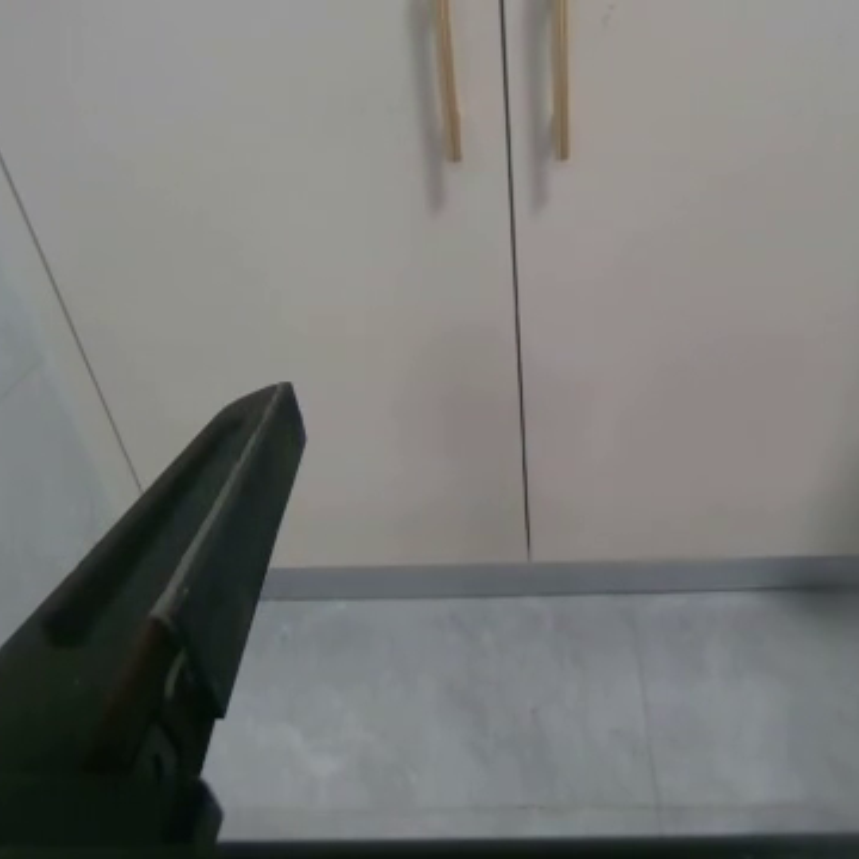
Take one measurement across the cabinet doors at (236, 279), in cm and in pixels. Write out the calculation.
Real size ≈ 39.7 cm
Opposite edges: (58, 289), (511, 266)
Size in pixels = √((511 - 58)² + (289 - 266)²) = 454 px
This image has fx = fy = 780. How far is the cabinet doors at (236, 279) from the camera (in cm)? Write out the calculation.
Distance = focal length · real size / size in pixels = 780 · 39.7 / 454 = 68.2 cm
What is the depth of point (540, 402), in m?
0.776
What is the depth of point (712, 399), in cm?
77.9
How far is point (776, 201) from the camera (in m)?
0.653
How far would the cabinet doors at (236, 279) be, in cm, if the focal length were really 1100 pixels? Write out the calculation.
Distance = focal length · real size / size in pixels = 1100 · 39.7 / 454 = 96.2 cm
